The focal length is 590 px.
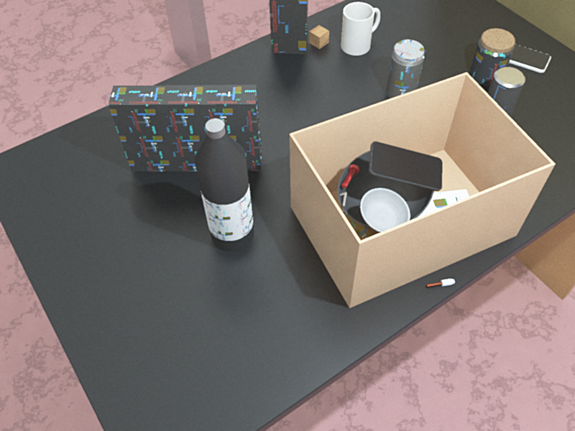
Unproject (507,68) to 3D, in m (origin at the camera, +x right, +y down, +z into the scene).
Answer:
(0.485, -0.324, 1.294)

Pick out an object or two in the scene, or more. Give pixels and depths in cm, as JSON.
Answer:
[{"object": "bowl", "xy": [384, 210], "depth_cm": 105.6}, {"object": "box", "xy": [180, 121], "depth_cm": 116.9}]

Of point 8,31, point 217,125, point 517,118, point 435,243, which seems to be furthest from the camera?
point 8,31

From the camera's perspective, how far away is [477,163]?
1212 mm

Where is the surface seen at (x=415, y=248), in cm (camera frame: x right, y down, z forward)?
(22.1, 5.8, 102.0)

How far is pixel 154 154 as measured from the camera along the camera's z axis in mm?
1250

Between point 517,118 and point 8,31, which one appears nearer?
point 517,118

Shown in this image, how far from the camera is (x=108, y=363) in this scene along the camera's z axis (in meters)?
1.038

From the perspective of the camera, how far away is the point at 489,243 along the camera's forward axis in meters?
1.152

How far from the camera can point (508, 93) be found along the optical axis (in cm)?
127.7

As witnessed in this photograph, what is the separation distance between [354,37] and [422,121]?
389mm

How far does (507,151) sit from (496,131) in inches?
1.72

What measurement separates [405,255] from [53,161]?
81.1 cm

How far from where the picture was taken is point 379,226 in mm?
1037

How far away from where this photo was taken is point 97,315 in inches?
43.02

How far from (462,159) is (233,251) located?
52.7 centimetres

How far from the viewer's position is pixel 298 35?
4.833 feet

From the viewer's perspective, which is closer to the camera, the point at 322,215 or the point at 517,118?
the point at 322,215
